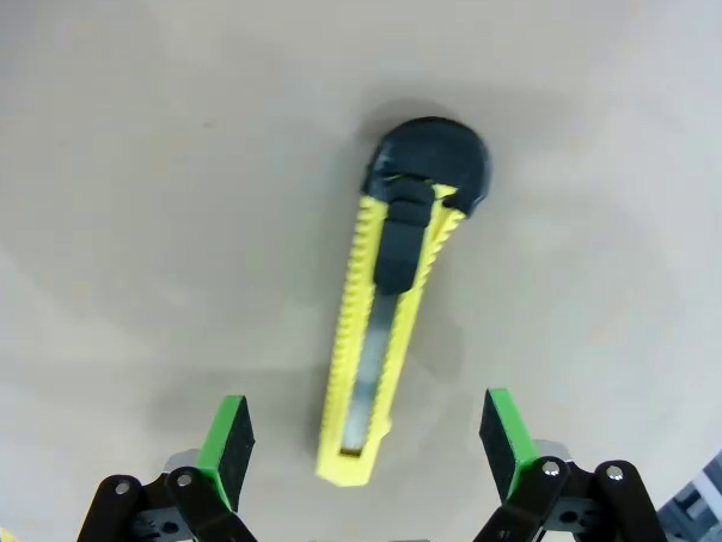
closest between the point at 66,367 and the point at 179,146 = the point at 179,146
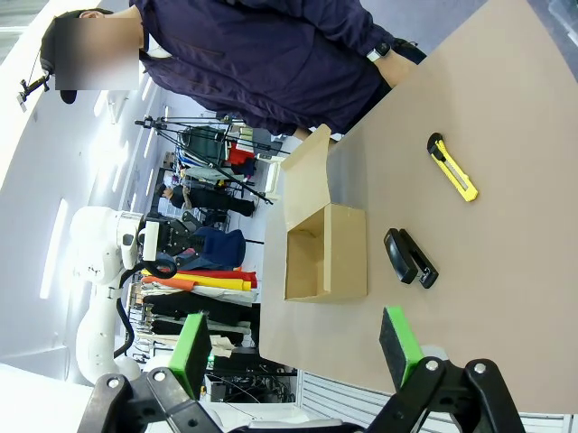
closest between the point at 13,214 and the box seen at 339,253 = the box seen at 339,253
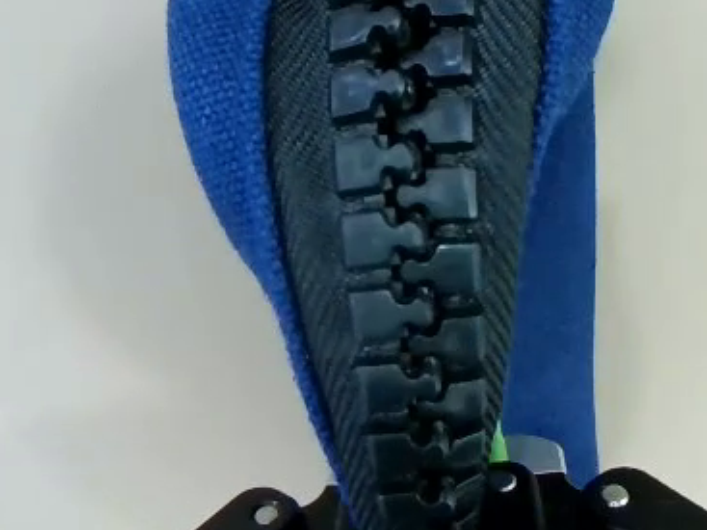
closest between the point at 615,315 and the point at 417,278 = the point at 417,278
